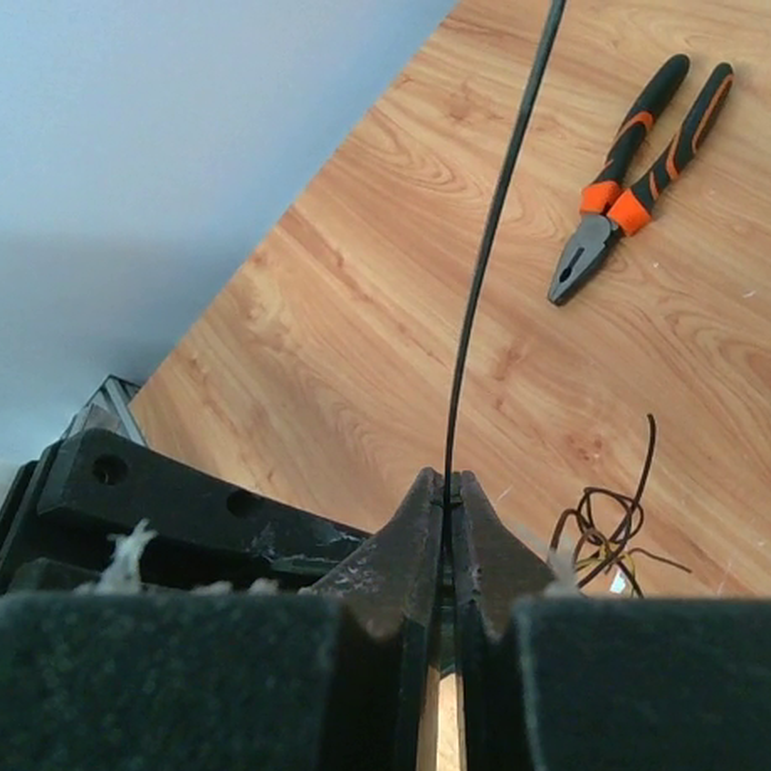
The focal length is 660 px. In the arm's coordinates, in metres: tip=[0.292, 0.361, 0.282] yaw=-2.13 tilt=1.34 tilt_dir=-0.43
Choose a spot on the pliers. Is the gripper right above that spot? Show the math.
Pliers: pixel (615, 210)
Where the gripper would land: (669, 611)
Gap right in the picture ≈ 0.006 m (as if seen from straight overhead; perspective puts the point's pixel left of the landing spot)
Gap up in the picture ≈ 0.256 m
Picture right, in the arm's axes = (cos(yaw), sin(yaw)) = (cos(-2.13), sin(-2.13)) = (-0.531, -0.848)
Picture up, in the arm's axes = (-sin(yaw), cos(yaw)) = (0.848, -0.531)
Move = gap right × picture right + gap up × picture up = 0.006 × (-0.531, -0.848) + 0.256 × (0.848, -0.531) = (0.214, -0.141) m
Target = tip + move = (0.292, 0.361) + (0.214, -0.141) = (0.506, 0.220) m
Distance to move = √(0.214² + (-0.141)²) = 0.256 m
Lined up (within 0.02 m)? 0.256 ≥ 0.02, so no
